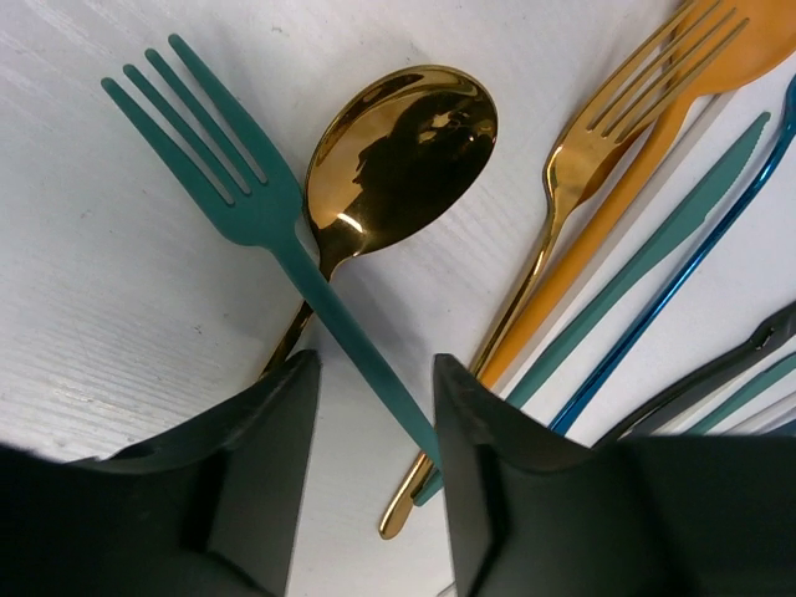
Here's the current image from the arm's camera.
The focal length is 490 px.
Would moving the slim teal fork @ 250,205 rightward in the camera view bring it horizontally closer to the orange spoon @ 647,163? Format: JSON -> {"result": "yes"}
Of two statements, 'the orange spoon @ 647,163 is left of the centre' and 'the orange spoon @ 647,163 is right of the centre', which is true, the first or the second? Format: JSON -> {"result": "the second"}
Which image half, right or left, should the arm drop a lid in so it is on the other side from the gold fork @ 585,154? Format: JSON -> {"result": "left"}
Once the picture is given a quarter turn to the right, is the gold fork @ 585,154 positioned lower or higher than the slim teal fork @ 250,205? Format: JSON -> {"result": "lower"}
